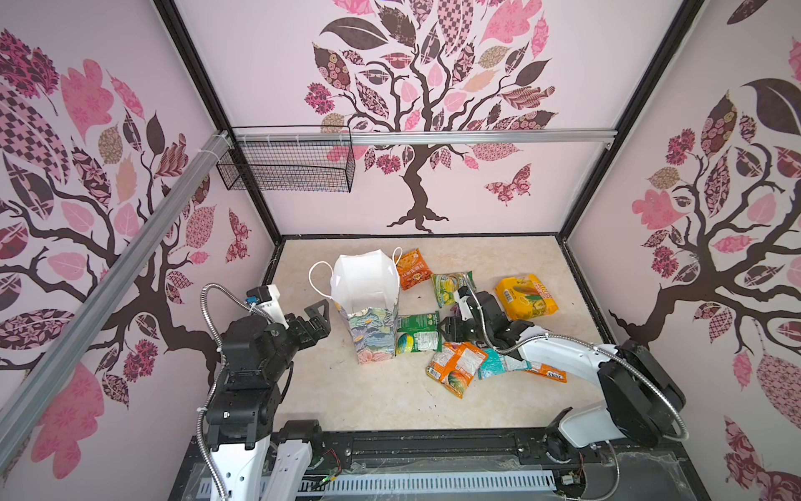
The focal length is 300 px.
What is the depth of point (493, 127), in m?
0.951
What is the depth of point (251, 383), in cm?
46.1
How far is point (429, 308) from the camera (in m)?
1.018
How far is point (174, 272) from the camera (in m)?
0.729
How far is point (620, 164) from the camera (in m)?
0.980
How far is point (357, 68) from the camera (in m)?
0.804
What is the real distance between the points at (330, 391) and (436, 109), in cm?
87.6
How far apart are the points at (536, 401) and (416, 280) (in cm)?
51.2
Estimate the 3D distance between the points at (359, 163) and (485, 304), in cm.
64.2
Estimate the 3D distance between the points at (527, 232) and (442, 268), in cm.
41.2
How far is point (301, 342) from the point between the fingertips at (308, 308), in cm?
10.3
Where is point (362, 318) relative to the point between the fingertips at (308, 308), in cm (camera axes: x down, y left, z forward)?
3.4, -11.0, 6.4
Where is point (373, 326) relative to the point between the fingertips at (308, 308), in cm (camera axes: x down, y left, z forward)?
6.3, -13.1, 10.8
